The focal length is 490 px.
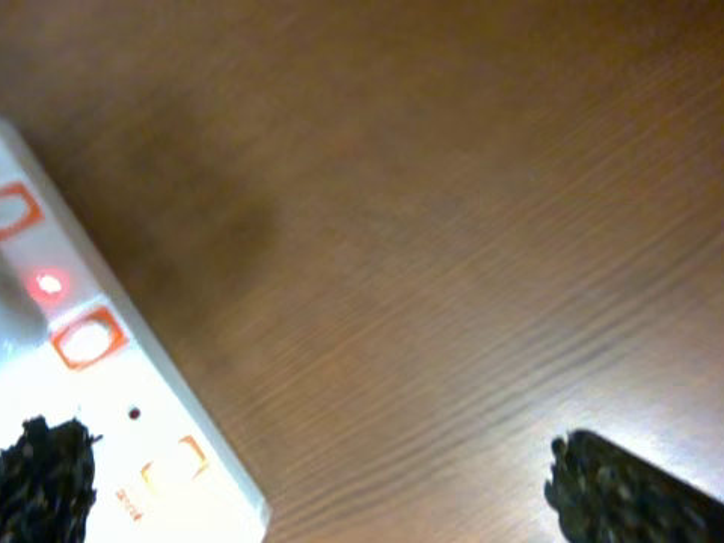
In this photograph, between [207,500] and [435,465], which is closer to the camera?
[207,500]

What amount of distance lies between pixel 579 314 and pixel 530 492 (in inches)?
2.92

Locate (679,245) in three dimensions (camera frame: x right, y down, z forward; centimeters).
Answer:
(12.7, -1.1, 20.3)

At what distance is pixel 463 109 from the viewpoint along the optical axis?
0.198m

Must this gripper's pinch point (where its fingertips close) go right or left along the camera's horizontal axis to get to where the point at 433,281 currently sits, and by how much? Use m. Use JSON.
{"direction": "right", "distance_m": 0.035}

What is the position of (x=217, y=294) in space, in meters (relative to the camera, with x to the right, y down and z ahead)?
(-0.058, 0.009, 0.193)

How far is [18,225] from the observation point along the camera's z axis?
16.6 centimetres

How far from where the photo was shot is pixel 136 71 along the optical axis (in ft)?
0.628

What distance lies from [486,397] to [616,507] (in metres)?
0.121

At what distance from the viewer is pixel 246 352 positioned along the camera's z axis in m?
0.194

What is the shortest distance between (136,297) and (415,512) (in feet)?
0.465

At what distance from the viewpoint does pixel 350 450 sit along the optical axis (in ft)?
0.645

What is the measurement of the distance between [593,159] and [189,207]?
0.163 metres

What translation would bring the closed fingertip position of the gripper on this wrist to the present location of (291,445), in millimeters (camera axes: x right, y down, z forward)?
(-22, 35, 100)

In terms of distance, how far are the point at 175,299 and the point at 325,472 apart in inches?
3.62

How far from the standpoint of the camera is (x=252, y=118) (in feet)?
0.636

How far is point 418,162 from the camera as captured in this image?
19.7 cm

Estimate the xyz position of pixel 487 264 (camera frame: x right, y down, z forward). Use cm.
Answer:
(5.0, -0.3, 19.9)

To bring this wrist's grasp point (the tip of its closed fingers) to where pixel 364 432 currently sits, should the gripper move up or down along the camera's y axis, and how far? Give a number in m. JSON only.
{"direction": "down", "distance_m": 0.030}

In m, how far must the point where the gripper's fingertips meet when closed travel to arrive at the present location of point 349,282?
0.106

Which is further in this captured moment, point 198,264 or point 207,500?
point 198,264

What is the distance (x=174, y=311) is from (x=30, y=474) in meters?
0.123

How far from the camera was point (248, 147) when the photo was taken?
0.194 m

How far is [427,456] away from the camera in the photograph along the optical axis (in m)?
0.198
